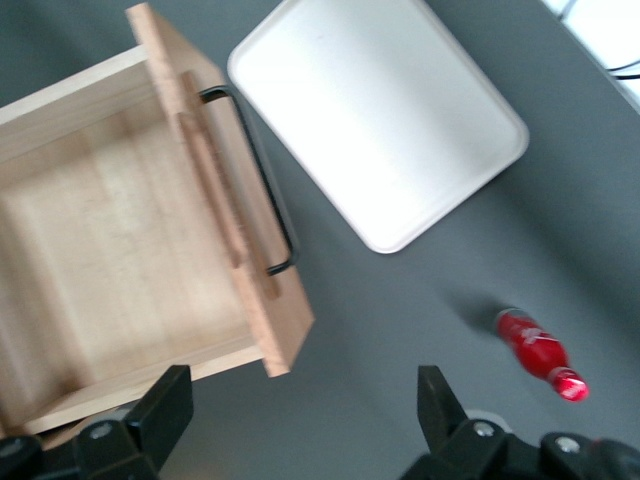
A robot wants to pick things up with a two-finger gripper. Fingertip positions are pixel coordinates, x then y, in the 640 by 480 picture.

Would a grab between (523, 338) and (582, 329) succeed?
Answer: No

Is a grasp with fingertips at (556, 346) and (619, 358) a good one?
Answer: No

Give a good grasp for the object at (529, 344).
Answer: [[523, 373], [594, 366]]

